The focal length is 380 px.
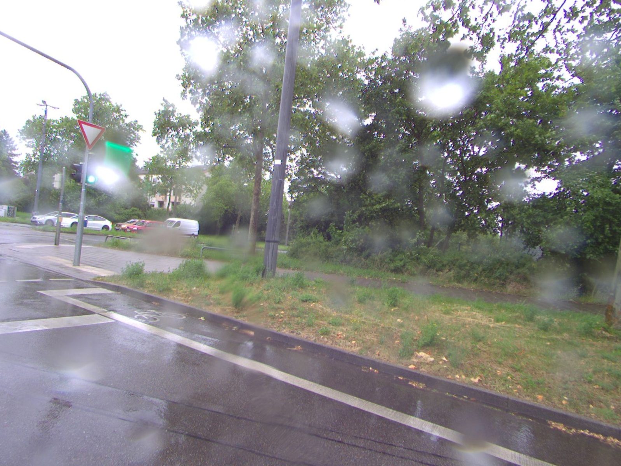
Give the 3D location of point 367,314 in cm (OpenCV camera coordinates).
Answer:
(104, 146, 715)

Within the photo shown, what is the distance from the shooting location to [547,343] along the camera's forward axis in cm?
626

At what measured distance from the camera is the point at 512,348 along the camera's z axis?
5.86 metres

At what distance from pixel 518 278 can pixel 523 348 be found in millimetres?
8497

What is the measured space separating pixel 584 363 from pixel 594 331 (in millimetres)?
1538

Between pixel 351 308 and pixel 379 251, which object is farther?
pixel 379 251

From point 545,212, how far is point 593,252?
2410 millimetres

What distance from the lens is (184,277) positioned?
9518 mm

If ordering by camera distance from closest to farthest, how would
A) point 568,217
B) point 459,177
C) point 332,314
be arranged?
1. point 332,314
2. point 568,217
3. point 459,177

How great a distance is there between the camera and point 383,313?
7.33 meters

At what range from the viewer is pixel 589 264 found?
14196 mm

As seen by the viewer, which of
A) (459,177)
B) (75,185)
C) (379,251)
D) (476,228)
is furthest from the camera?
(75,185)

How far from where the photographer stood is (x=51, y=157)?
3840cm

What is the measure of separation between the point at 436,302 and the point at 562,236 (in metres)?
7.16

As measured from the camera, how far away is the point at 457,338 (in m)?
6.28

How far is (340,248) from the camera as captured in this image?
779 inches

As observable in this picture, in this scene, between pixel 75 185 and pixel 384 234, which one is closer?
pixel 384 234

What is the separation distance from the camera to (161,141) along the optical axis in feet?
61.8

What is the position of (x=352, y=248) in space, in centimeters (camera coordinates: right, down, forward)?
(196, 73, 1829)

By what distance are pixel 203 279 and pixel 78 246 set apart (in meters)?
11.1

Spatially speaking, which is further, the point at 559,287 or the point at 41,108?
the point at 559,287

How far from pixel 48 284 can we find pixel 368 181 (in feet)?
47.5

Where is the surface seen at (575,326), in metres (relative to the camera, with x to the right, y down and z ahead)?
(4.90, 1.68, 7.37)
